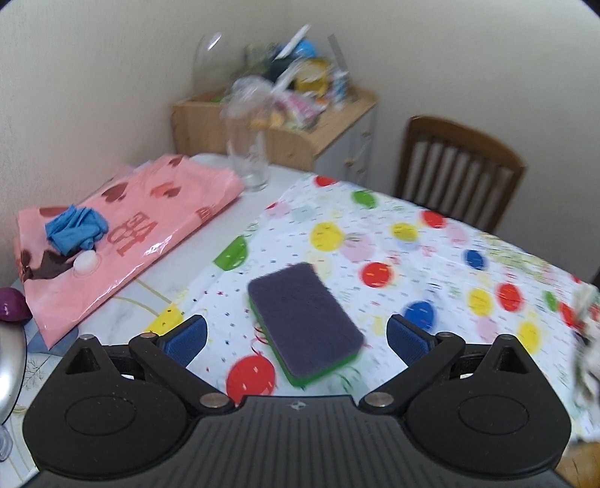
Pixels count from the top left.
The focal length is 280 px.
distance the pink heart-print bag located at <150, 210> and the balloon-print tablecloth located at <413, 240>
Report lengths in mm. 377mm
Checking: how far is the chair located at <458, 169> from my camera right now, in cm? 89.0cm
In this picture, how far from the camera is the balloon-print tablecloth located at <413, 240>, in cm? 36.2cm
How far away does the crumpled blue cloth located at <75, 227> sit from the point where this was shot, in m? 0.307m
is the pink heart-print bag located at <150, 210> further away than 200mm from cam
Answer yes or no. Yes
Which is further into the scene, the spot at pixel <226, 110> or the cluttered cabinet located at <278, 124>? The cluttered cabinet located at <278, 124>
